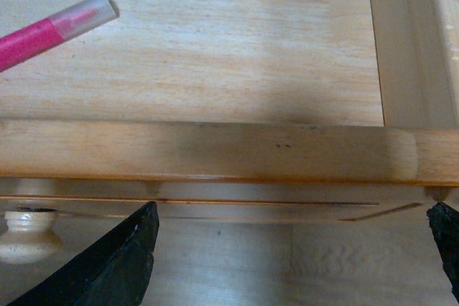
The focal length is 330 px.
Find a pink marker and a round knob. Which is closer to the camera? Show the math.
Pink marker: at (70, 22), depth ≈ 19.5 cm
Round knob: at (29, 241), depth ≈ 13.3 cm
Depths: 13.3 < 19.5
Closer to the camera: round knob
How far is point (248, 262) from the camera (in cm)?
42.8
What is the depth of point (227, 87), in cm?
19.5
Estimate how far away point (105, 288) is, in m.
0.071
